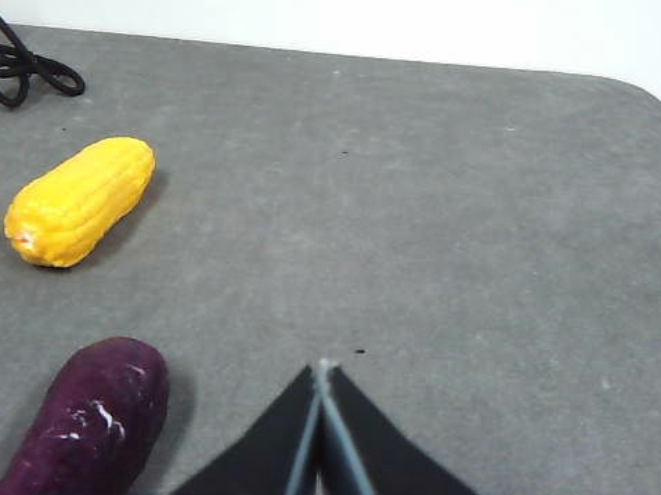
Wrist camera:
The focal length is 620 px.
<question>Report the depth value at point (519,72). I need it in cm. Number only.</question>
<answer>76.8</answer>
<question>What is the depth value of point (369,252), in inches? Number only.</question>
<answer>15.5</answer>
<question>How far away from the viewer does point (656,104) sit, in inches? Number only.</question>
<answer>28.2</answer>
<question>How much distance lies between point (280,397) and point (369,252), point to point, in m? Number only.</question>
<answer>0.287</answer>
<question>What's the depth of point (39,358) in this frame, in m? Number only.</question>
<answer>0.287</answer>
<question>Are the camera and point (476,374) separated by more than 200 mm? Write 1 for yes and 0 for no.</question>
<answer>1</answer>
